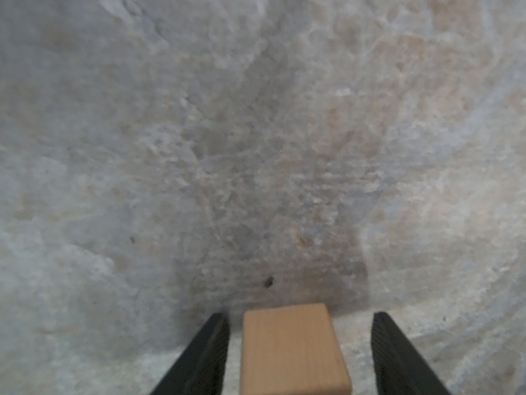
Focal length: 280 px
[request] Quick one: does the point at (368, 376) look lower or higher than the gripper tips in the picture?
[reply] Lower.
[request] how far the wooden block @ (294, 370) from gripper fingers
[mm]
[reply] 19 mm.
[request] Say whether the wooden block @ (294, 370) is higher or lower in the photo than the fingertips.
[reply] Lower.
